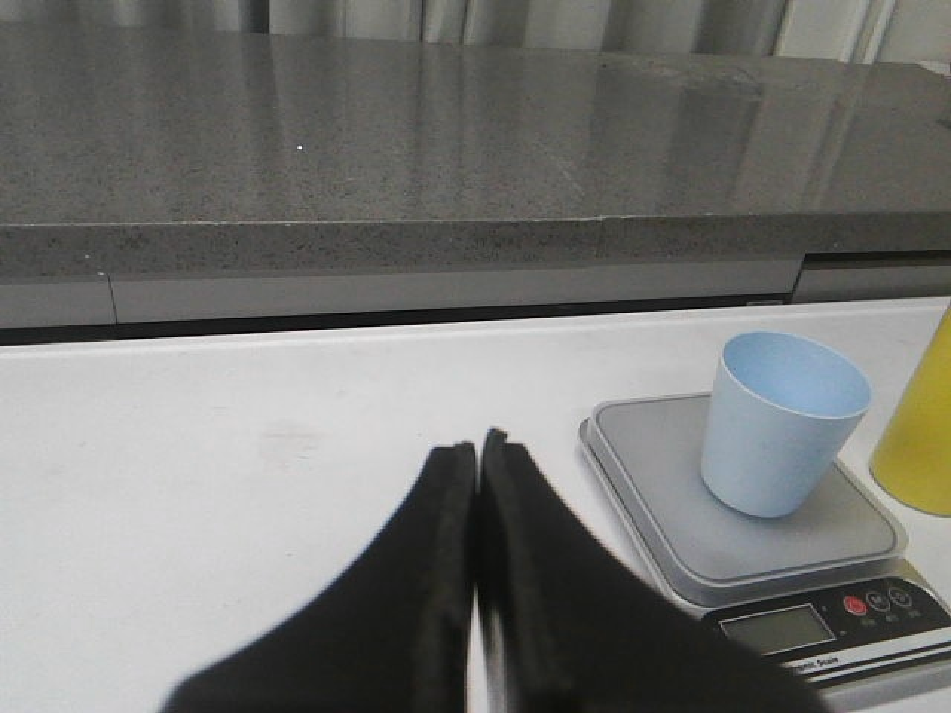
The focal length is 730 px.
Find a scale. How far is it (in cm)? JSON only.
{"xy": [813, 587], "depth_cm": 38.5}
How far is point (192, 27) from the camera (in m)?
1.006
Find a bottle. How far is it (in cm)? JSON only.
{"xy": [910, 464], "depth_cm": 45.7}
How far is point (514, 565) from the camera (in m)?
0.083
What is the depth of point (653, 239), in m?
0.608
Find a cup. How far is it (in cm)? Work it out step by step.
Position in the image: (761, 446)
Edges: (761, 516), (805, 337)
Apparent size = sqrt((805 - 761)^2 + (516 - 337)^2) = 184 px
Real size: about 10.0 cm
Depth = focal length * real size / apparent size = 730 * 10.0 / 184 = 39.7 cm
